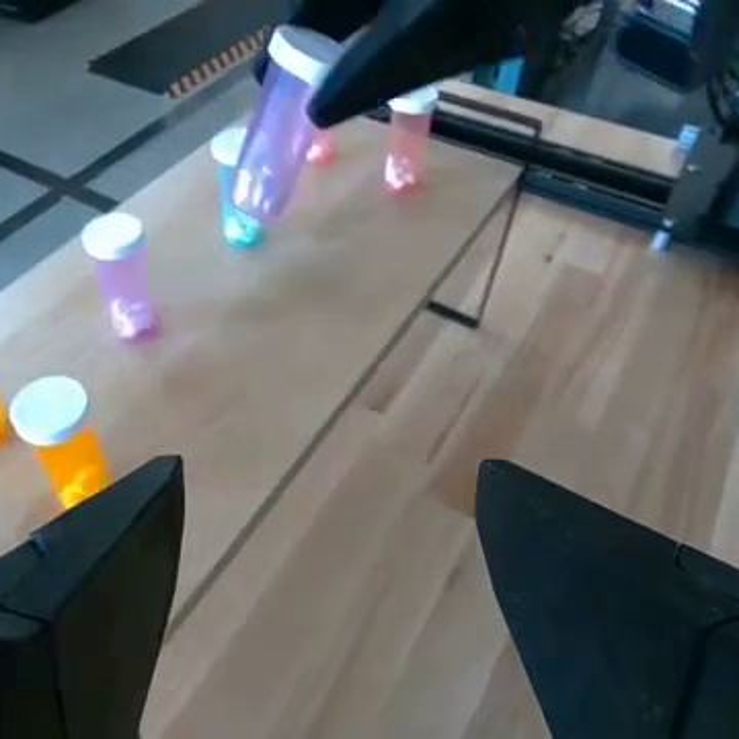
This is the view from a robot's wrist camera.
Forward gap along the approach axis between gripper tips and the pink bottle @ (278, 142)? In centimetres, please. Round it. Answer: 14 centimetres
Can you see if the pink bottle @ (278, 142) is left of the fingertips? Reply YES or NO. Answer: YES
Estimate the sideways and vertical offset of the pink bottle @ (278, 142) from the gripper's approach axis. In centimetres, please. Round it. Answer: left: 1 centimetre; up: 5 centimetres
